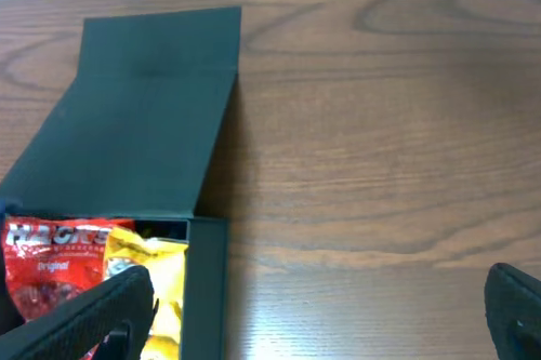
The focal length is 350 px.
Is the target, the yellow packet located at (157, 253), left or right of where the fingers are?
left

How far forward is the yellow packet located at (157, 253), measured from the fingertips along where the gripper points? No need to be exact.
6in

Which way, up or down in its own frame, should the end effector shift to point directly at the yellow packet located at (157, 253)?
down

